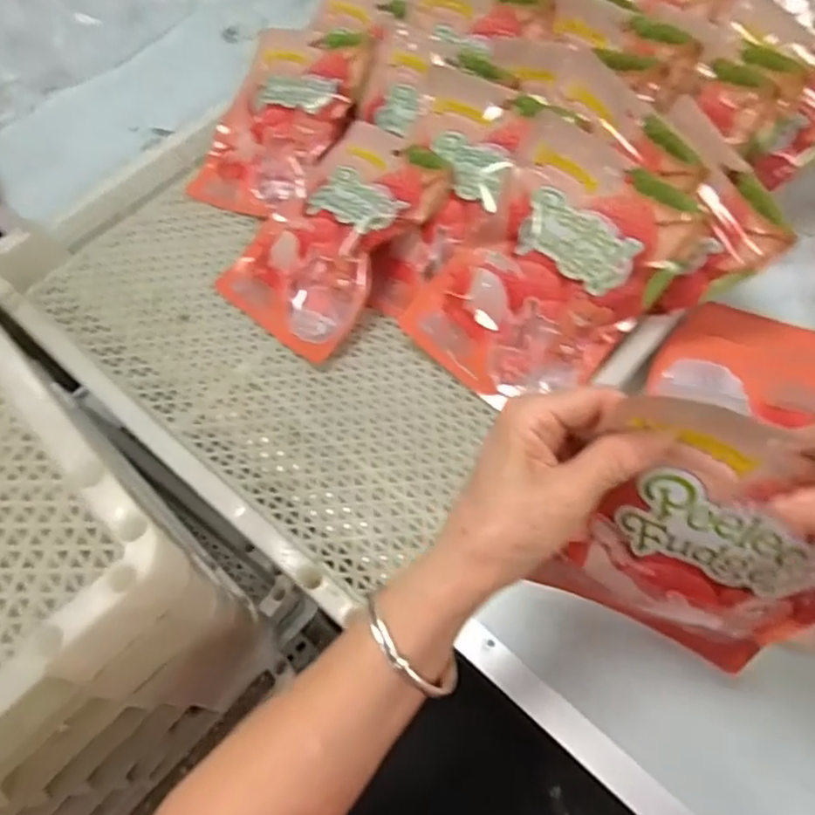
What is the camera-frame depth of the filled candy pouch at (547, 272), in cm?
52.3
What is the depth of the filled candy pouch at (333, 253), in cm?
59.7
